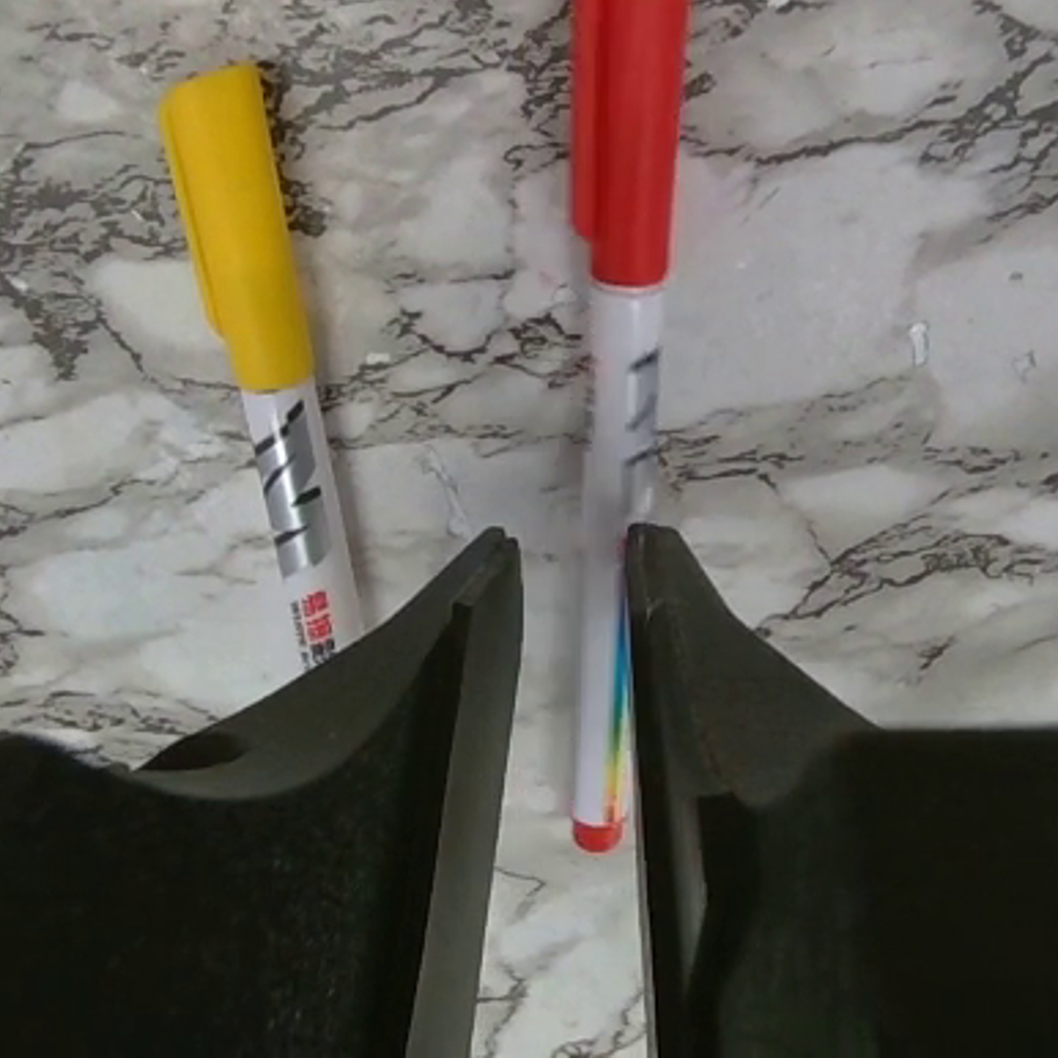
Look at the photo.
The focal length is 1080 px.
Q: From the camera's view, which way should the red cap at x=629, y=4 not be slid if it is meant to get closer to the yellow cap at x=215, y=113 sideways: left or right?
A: Right.
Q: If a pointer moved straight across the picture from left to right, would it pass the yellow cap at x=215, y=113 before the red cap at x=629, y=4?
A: Yes.
